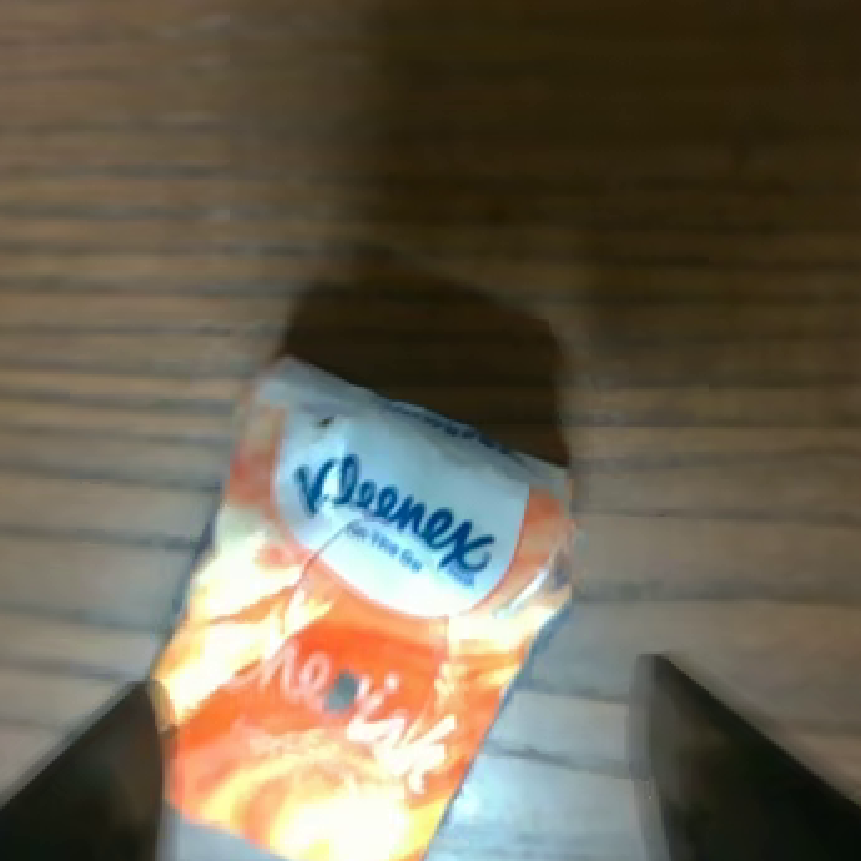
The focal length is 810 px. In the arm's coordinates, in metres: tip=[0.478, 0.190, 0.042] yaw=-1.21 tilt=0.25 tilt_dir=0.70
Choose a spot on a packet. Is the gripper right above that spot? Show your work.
Packet: at (375, 597)
Spot straight below the gripper: (390, 680)
Offset right in the image ≈ -0.002 m
Offset up in the image ≈ 0.011 m
Image right, in the arm's axes = (cos(yaw), sin(yaw)) = (cos(-1.21), sin(-1.21)) = (0.353, -0.936)
Image up, in the arm's axes = (-sin(yaw), cos(yaw)) = (0.936, 0.353)
Move = offset right × image right + offset up × image up = -0.002 × (0.353, -0.936) + 0.011 × (0.936, 0.353) = (0.010, 0.006) m
Target = tip + move = (0.478, 0.190) + (0.010, 0.006) = (0.488, 0.196) m
Distance to move = √(0.010² + 0.006²) = 0.012 m
Lined up (within 0.02 m)? 0.012 < 0.02, so yes
